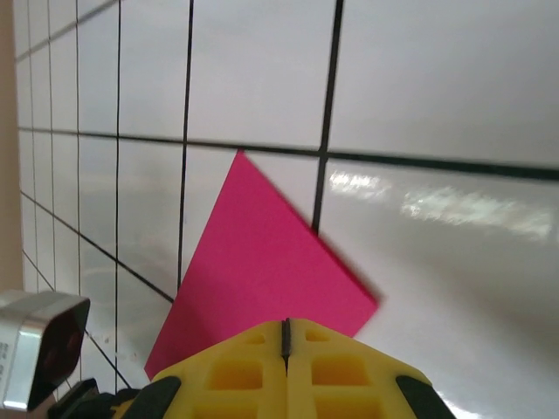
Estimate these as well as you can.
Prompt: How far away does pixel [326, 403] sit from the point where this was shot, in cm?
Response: 5.7 cm.

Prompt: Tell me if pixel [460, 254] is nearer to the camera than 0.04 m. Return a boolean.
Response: False

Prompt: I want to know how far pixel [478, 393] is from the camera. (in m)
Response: 0.097 m.

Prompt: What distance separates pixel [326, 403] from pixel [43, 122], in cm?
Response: 50.2 cm.

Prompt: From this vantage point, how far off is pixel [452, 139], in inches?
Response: 3.9 in.

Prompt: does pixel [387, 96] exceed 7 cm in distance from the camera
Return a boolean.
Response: True

